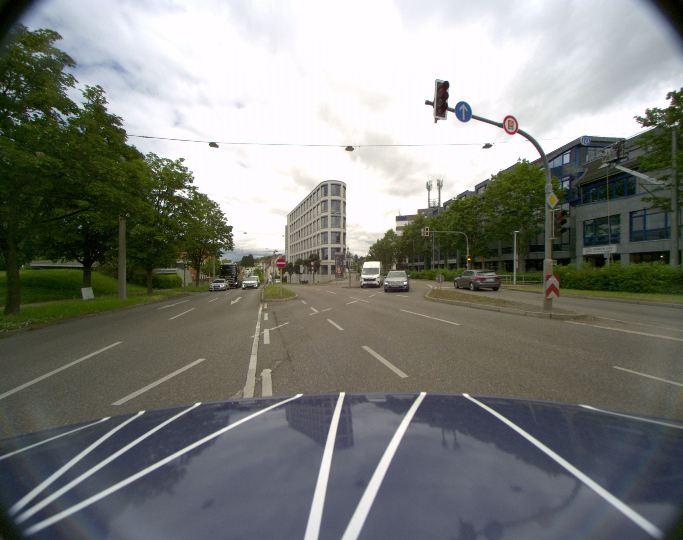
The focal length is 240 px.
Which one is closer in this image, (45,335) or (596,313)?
(45,335)

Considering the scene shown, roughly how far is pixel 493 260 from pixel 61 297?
1927 inches

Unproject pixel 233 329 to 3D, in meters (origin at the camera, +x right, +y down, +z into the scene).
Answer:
(-3.40, 1.74, 7.43)

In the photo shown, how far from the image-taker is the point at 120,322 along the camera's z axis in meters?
9.19

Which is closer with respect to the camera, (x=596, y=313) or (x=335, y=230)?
(x=596, y=313)

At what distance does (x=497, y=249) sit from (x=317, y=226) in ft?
117

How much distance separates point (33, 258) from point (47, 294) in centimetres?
298

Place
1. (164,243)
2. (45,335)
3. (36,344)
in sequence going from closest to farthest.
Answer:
(36,344) → (45,335) → (164,243)

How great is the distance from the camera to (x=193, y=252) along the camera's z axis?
29.8 meters

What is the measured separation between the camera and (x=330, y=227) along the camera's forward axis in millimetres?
51080

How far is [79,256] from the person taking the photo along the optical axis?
19.9 m

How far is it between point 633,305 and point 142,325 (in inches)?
725

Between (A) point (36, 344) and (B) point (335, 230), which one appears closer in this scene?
(A) point (36, 344)

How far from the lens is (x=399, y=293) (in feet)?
57.3

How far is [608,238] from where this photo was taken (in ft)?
76.6

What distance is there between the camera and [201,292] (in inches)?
1028

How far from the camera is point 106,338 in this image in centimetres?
664

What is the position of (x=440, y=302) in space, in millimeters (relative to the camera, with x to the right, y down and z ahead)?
(4655, 1386, 11384)

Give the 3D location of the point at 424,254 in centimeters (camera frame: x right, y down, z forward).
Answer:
(1879, -426, 5504)

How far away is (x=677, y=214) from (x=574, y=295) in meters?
11.7

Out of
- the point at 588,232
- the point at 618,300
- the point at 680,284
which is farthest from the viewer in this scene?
the point at 588,232

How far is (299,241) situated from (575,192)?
58048mm

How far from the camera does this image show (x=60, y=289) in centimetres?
1864
